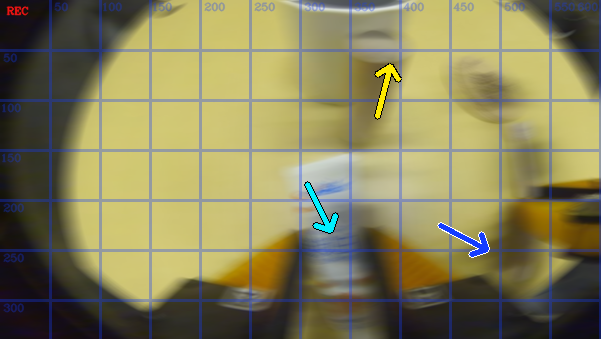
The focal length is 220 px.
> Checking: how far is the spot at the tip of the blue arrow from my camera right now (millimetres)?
128 mm.
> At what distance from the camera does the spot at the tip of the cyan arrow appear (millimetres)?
About 121 mm from the camera.
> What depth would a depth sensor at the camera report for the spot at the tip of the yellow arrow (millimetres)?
Its depth is about 70 mm.
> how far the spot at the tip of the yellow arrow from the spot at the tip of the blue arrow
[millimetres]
Around 199 mm.
